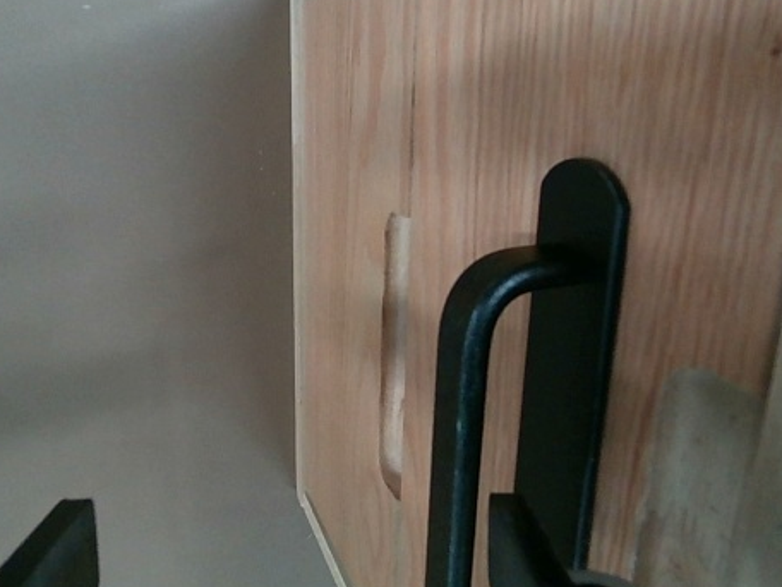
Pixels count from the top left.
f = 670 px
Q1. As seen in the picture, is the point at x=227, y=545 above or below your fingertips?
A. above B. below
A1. B.

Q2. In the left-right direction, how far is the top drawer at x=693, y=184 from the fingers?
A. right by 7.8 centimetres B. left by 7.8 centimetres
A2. A.

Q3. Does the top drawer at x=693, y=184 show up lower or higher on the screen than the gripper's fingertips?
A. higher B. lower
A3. A.

